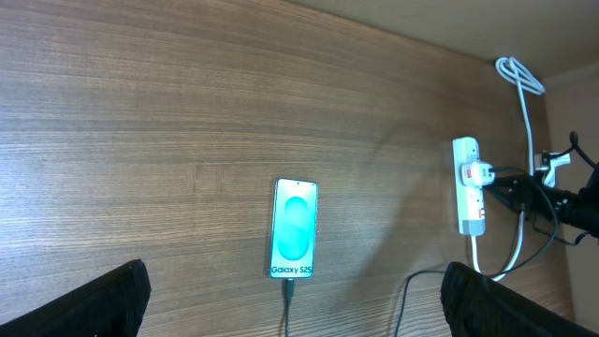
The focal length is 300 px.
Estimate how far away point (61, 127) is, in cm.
34.8
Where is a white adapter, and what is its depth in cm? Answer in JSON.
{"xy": [469, 192], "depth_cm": 62.0}
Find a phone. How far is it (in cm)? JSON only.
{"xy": [296, 193], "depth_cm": 46.3}
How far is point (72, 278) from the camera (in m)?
0.335
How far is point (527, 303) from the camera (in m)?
0.066
